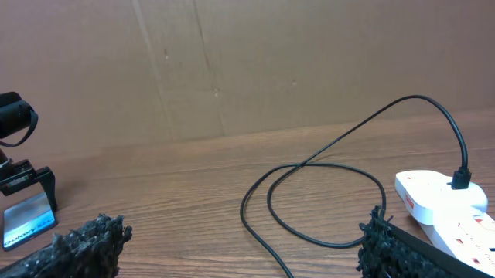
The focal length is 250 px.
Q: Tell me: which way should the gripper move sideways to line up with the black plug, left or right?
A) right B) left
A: A) right
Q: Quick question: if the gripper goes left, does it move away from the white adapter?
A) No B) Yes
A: B) Yes
